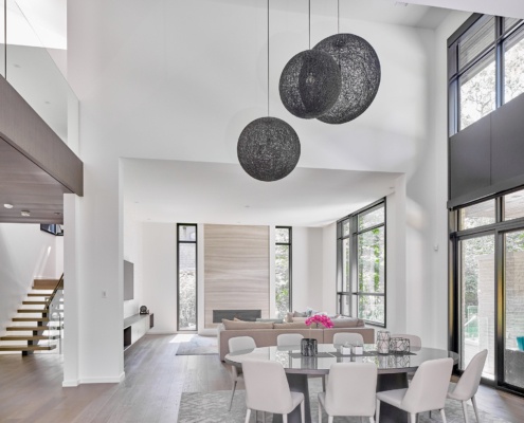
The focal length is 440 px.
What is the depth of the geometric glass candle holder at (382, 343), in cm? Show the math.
Edges: (383, 330), (382, 354)
Physical span: about 24.7 cm
Apparent span = sqrt((383 - 382)^2 + (354 - 330)^2) = 24 px
Distance from the camera = focal length * physical span / apparent span = 440 * 24.7 / 24 = 452.8 cm
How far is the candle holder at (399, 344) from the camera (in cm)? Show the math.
Edges: (389, 345), (409, 345)
Physical span: about 21.9 cm
Apparent span = 409 - 389 = 20 px
Distance from the camera = focal length * physical span / apparent span = 440 * 21.9 / 20 = 481.8 cm
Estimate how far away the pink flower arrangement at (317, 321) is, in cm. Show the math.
Edges: (305, 321), (333, 324)
Physical span: about 34.4 cm
Apparent span = sqrt((333 - 305)^2 + (324 - 321)^2) = 28 px
Distance from the camera = focal length * physical span / apparent span = 440 * 34.4 / 28 = 540.6 cm
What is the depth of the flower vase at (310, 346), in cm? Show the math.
Edges: (308, 338), (308, 356)
Physical span: about 18.6 cm
Apparent span = 356 - 338 = 18 px
Distance from the camera = focal length * physical span / apparent span = 440 * 18.6 / 18 = 454.7 cm
